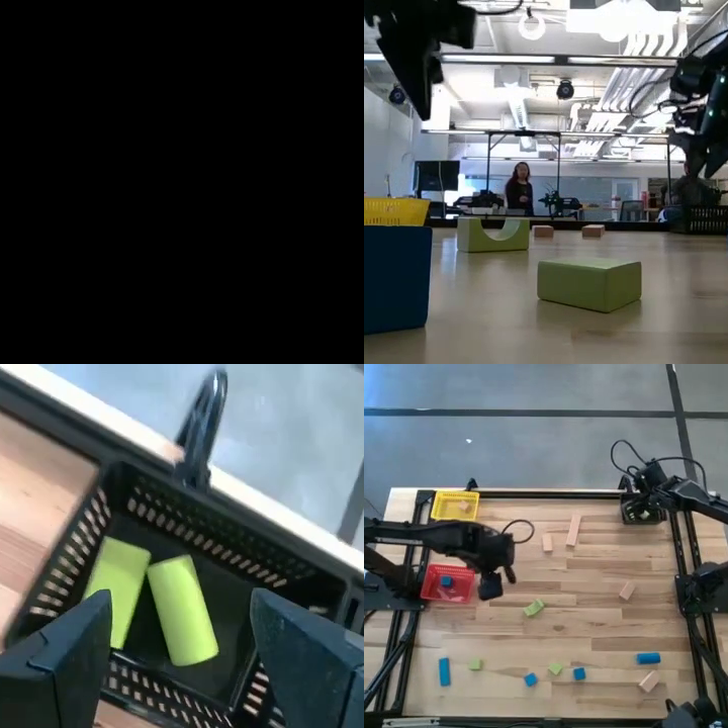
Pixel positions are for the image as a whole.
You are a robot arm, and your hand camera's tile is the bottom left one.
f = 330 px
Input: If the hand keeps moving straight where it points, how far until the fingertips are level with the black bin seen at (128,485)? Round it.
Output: About 3 in.
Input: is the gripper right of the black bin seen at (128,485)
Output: Yes.
